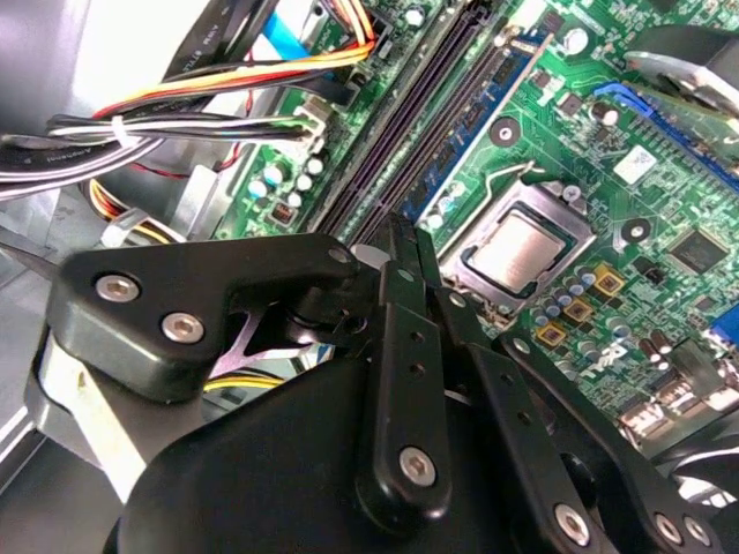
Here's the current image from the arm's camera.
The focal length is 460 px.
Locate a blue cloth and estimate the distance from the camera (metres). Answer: I can't see the blue cloth here.
what depth is the surface at column 724, row 128 at
No need to be exact. Reply in plain English. Answer: Close to 0.11 metres.
Quick one: depth of the surface at column 570, row 498? No need to be exact. Reply in plain English. Answer: 0.07 metres.
Where in the image do you see any long black memory sockets, and how far from the camera (in metres)? Answer: column 398, row 146, 0.18 metres
